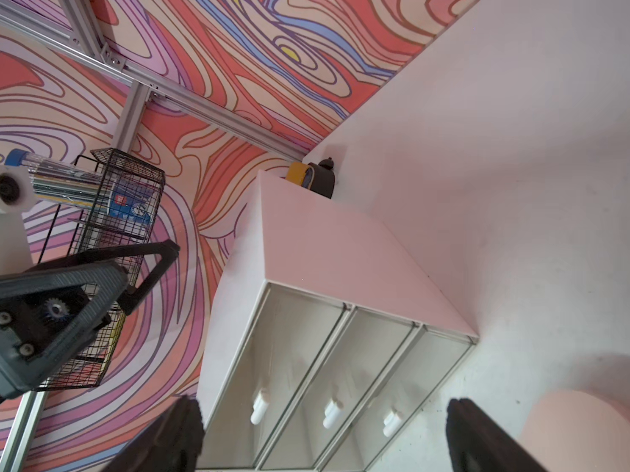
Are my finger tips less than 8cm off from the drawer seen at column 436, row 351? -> no
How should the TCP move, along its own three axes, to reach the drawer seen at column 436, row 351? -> right 6.7cm / down 4.6cm / forward 7.5cm
